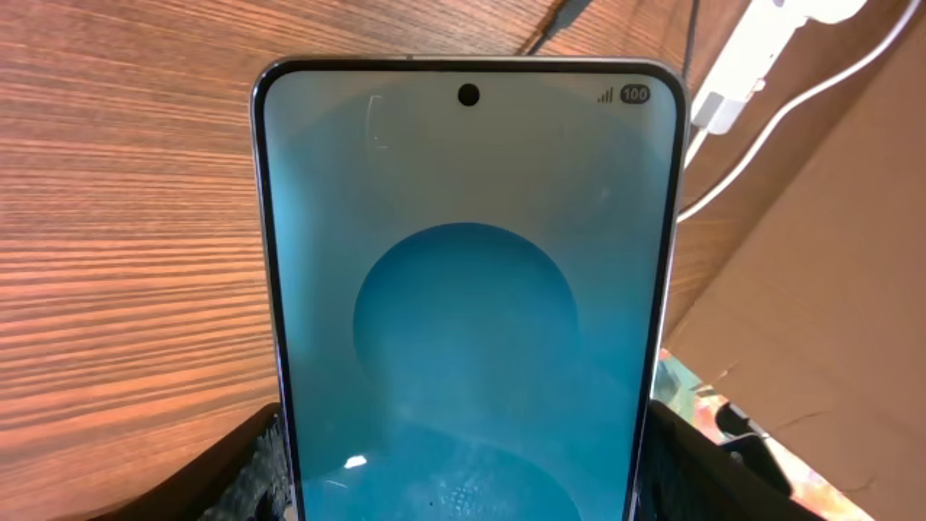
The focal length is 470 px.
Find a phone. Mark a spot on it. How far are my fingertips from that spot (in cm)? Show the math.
Where the fingertips would meet: at (459, 427), depth ≈ 9.5 cm
Phone: at (468, 175), depth ≈ 7.5 cm
Ahead = object depth - fingertip depth = 7.5 - 9.5 = -2.0 cm
Right of the fingertips ≈ 0.2 cm
Down from the fingertips ≈ -4.7 cm
Straight-line distance = sqrt(ahead^2 + right^2 + down^2) = sqrt((-2.0)^2 + 0.2^2 + (-4.7)^2) = 5.1 cm
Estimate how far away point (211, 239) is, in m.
0.231
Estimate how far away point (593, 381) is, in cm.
8.6
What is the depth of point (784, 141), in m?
0.591
